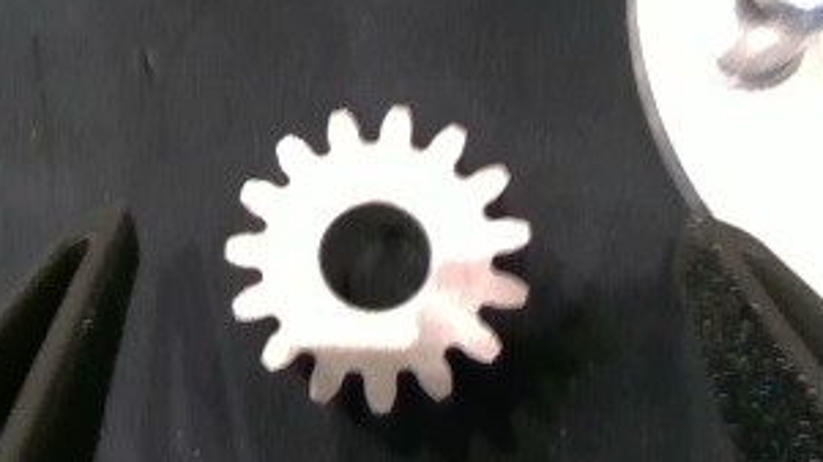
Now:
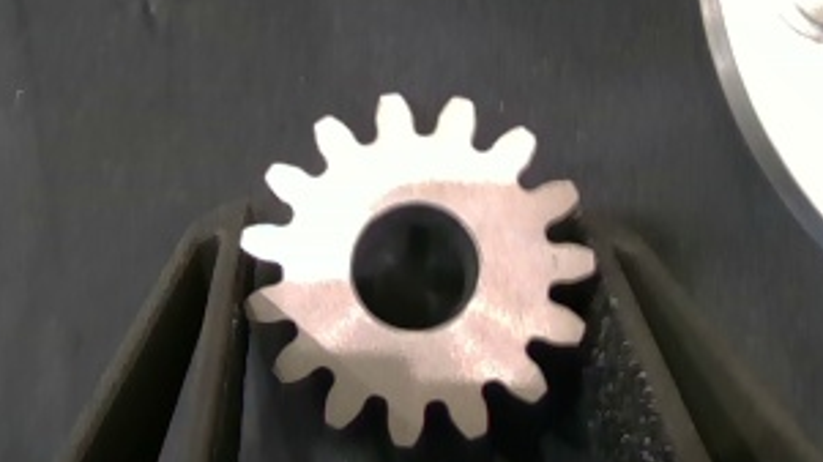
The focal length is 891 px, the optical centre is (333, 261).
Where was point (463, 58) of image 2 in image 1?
[419, 103]
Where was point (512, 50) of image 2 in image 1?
[464, 97]
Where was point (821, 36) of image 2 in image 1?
[737, 84]
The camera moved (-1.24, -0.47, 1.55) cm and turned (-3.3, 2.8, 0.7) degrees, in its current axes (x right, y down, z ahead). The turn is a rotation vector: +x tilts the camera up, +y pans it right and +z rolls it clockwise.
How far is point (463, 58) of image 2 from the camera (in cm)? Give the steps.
Match in image 1: (419, 103)
Lens distortion: small
Corrected for the turn = (419, 103) rotated by (3.3, -2.8, -0.7) degrees = (374, 49)
Disparity in x = 374 - 463 = -89 px
Pixels from centre = 374 - 333 = 41 px
Depth = (focal length × move right - pixels from centre × move ahead) / disparity = (891 × (-1.24) - 41 × 1.55) / (-89) = (-1104.84 - 63.55) / (-89) = -1168.39 / (-89) = 13.1 cm
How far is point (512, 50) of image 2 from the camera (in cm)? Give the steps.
Match in image 1: (464, 97)
Lens distortion: small
Corrected for the turn = (464, 97) rotated by (3.3, -2.8, -0.7) degrees = (419, 43)
Disparity in x = 419 - 512 = -93 px
Pixels from centre = 419 - 333 = 86 px
Depth = (focal length × move right - pixels from centre × move ahead) / disparity = (891 × (-1.24) - 86 × 1.55) / (-93) = (-1104.84 - 133.3) / (-93) = -1238.14 / (-93) = 13.3 cm
